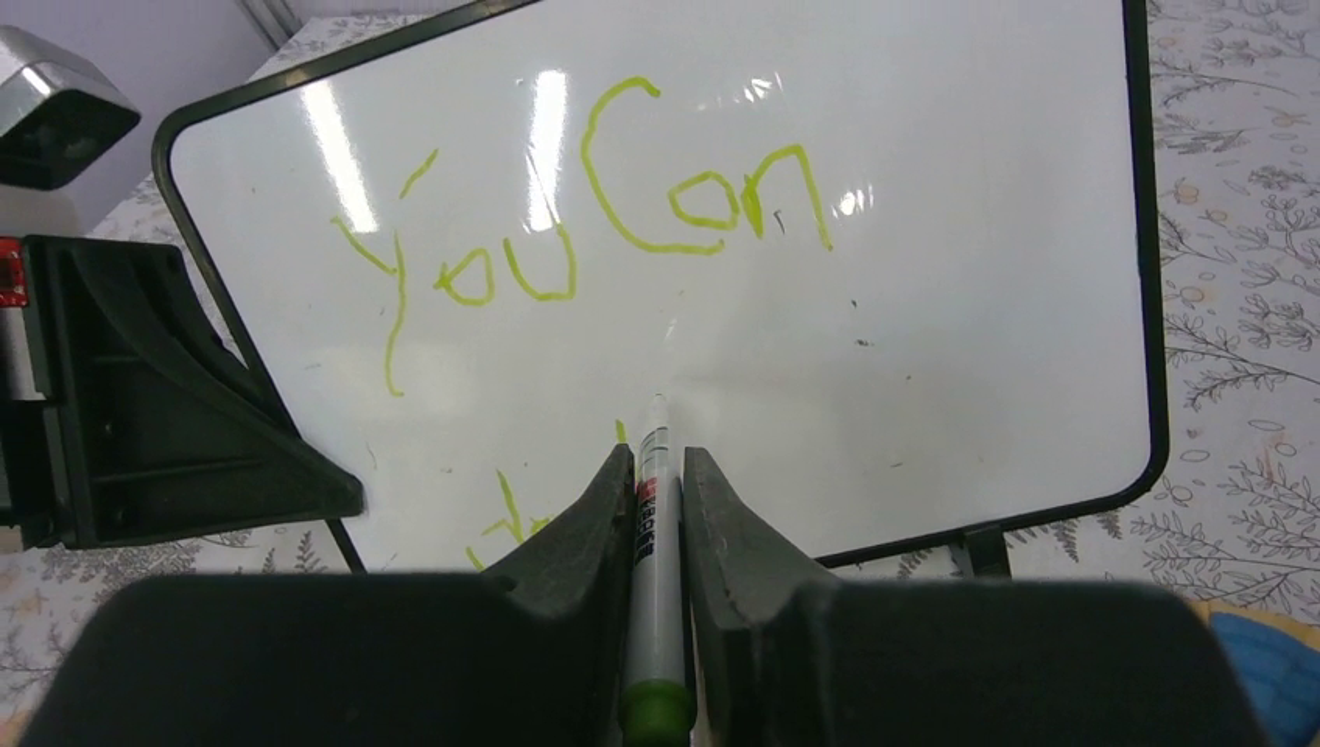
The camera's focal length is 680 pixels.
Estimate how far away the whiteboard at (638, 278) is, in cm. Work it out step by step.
Physical span ≈ 30.5 cm
Opposite edges: (218, 293), (1151, 261)
Apparent span = √((1151 − 218)² + (293 − 261)²) = 934 px
Depth = focal length × physical span ÷ apparent span = 680 × 30.5 ÷ 934 = 22.2 cm
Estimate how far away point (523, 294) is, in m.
0.223
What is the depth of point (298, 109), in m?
0.206
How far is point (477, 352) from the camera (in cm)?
23.2
